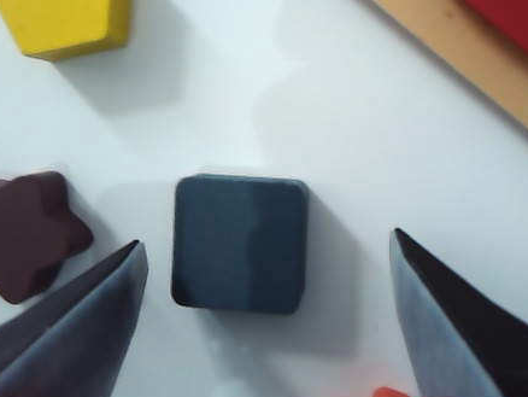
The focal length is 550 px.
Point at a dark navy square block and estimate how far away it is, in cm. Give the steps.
Pixel: (239, 226)
Edge pixels: (174, 240), (306, 247)
Apparent size = sqrt((306 - 174)**2 + (247 - 240)**2) = 132 px
Real size ~ 3.1 cm
Depth = focal length * real size / apparent size = 550 * 3.1 / 132 = 12.9 cm
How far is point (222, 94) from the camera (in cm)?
13.8
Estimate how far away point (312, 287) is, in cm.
13.9
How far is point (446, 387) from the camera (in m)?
0.085
